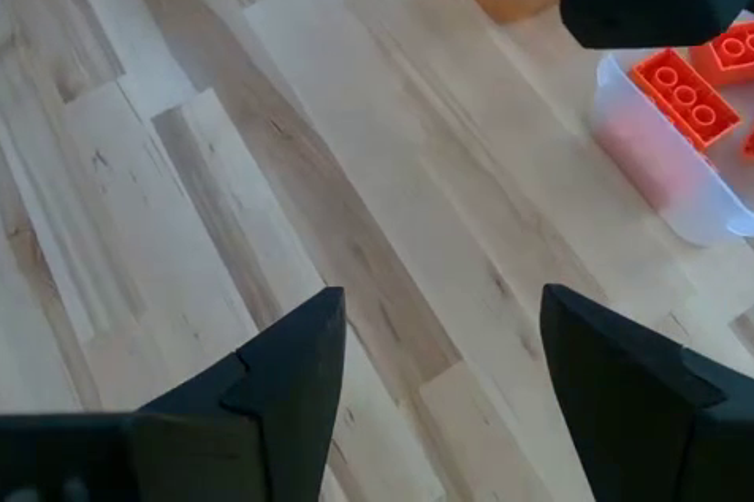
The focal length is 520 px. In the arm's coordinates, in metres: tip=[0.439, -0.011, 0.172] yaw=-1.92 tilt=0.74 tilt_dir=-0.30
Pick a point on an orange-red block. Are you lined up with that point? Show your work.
Orange-red block: pixel (751, 53)
Where the gripper would land if lowered vertically: (435, 375)
Error right in the image ≈ 0.201 m
Error up in the image ≈ 0.190 m
Image right, in the arm's axes = (cos(yaw), sin(yaw)) = (cos(-1.92), sin(-1.92)) = (-0.342, -0.940)
Image up, in the arm's axes = (-sin(yaw), cos(yaw)) = (0.940, -0.342)
Move = error right × image right + error up × image up = 0.201 × (-0.342, -0.940) + 0.190 × (0.940, -0.342) = (0.110, -0.254) m
New position = tip + move = (0.439, -0.011) + (0.110, -0.254) = (0.549, -0.265) m
Distance to move = √(0.110² + (-0.254)²) = 0.277 m
Lined up (within 0.02 m)? 0.277 ≥ 0.02, so no
